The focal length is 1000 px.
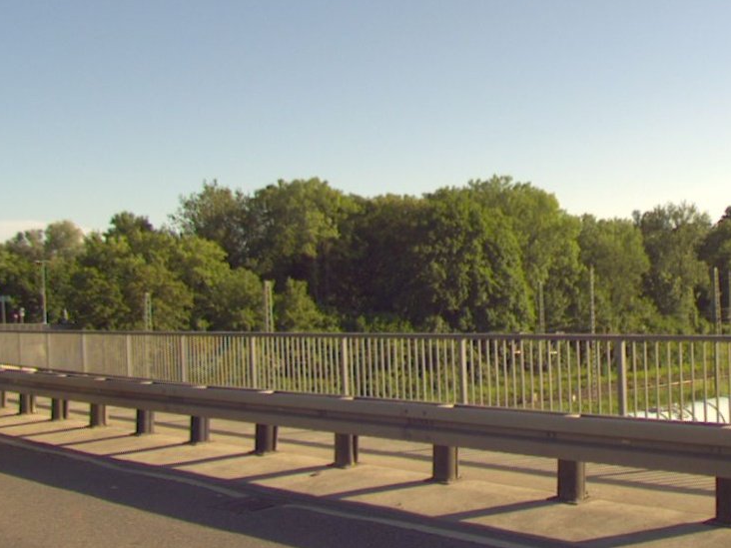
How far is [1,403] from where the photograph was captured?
10074mm

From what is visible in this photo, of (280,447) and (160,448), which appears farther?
(160,448)

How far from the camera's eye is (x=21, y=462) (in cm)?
1076

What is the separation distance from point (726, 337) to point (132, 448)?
6.52 metres

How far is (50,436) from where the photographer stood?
1292 cm

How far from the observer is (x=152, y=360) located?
18.3m

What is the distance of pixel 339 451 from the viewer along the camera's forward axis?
993 cm

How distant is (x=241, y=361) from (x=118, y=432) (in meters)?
3.72

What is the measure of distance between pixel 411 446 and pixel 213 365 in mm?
7260

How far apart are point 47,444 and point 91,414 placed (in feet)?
3.02

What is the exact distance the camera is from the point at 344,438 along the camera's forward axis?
9094 mm

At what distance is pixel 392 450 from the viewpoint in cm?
972

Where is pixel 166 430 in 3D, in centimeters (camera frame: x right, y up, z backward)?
(-239, -186, -1253)

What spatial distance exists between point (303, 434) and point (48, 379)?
4.18 m

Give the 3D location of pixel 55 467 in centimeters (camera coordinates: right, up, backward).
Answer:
(-322, -199, -1091)

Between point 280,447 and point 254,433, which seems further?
point 254,433

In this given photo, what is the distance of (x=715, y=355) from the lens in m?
9.05

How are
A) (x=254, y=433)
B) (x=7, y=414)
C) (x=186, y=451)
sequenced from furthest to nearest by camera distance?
(x=254, y=433) → (x=186, y=451) → (x=7, y=414)

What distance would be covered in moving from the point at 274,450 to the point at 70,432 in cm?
392

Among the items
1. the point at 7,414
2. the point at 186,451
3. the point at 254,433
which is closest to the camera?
the point at 7,414

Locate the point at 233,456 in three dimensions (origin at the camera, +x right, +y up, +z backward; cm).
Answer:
(-130, -178, -1018)

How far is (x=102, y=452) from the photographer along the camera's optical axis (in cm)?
1139
